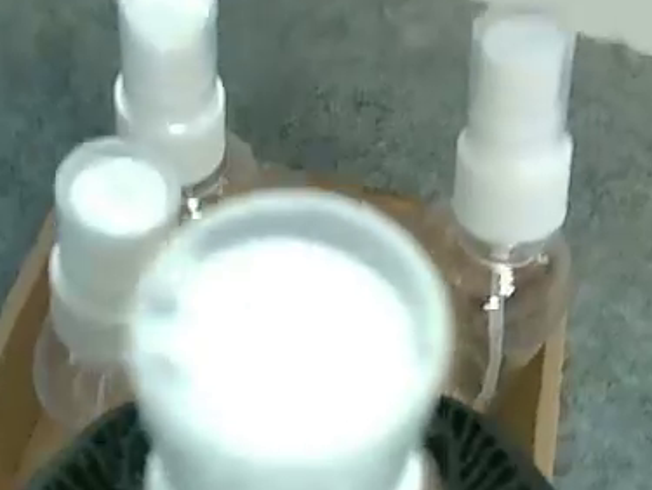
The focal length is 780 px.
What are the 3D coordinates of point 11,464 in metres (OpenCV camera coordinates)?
(-0.090, 0.063, 0.223)

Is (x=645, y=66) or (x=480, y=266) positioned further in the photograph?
(x=645, y=66)

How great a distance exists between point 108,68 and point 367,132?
0.341ft

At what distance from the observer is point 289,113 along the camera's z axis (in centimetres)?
30.0

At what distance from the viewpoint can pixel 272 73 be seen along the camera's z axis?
0.309 meters

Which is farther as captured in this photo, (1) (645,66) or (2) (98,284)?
(1) (645,66)

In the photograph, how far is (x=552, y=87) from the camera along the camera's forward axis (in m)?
0.138

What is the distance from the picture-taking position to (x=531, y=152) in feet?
0.472

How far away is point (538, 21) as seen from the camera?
140 millimetres

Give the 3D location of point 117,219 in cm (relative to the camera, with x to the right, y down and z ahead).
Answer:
(-3.0, -0.4, 11.4)

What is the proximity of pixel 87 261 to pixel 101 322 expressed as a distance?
0.046 feet

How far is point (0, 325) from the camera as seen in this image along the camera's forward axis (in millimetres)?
213

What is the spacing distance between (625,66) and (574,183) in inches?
2.52

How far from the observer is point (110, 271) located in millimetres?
120

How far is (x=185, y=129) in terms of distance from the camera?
0.151 m

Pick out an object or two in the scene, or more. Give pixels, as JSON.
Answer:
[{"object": "capped bottle", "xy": [280, 360]}]

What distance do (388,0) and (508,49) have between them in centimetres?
20.6

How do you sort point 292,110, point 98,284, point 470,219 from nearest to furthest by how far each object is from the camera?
point 98,284 < point 470,219 < point 292,110
